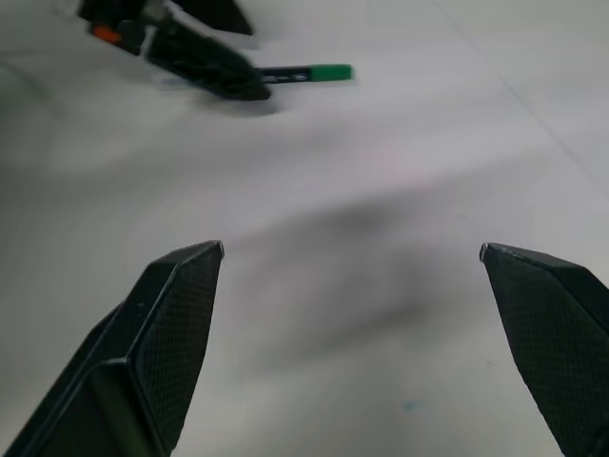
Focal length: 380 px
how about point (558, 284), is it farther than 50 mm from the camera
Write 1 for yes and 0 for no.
1
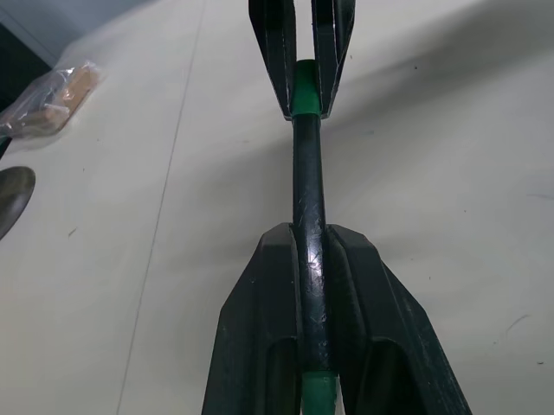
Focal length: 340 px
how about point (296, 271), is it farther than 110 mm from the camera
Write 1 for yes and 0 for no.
0
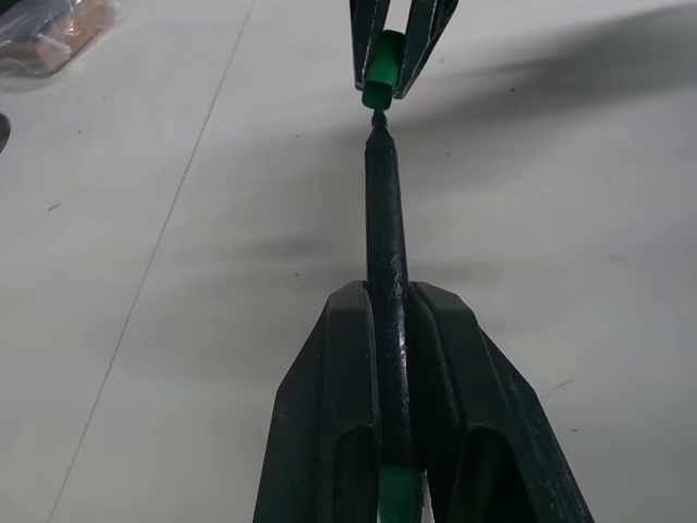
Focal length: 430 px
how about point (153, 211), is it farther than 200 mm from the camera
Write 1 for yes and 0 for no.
1
